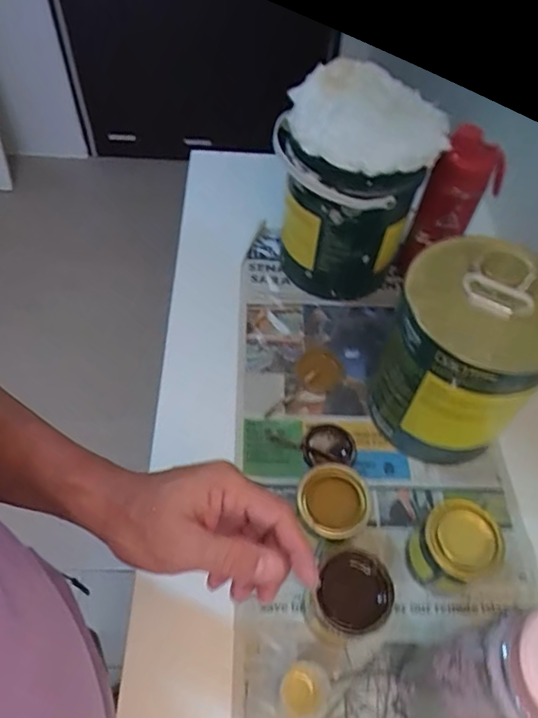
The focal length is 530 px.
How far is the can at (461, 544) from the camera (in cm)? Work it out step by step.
Endpoints: (406, 545), (504, 545)
Actual size ≈ 9.8 cm
Apparent size = 504 − 406 = 98 px
Distance = focal length × actual size / apparent size = 530 × 9.8 / 98 = 53.0 cm
